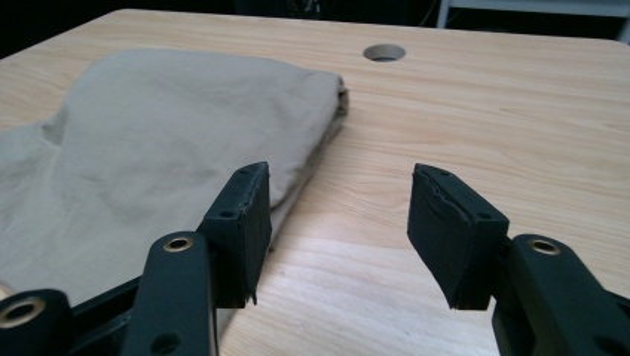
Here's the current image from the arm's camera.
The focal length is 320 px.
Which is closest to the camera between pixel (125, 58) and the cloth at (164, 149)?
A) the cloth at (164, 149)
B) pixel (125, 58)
A)
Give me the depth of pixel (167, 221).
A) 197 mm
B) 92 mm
A)
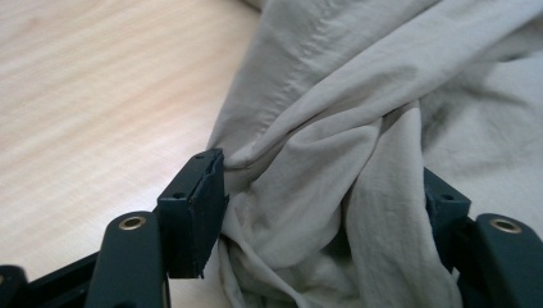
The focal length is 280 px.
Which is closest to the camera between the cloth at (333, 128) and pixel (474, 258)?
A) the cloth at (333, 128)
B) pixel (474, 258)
B)
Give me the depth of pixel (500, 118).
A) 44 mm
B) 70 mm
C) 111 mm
C)
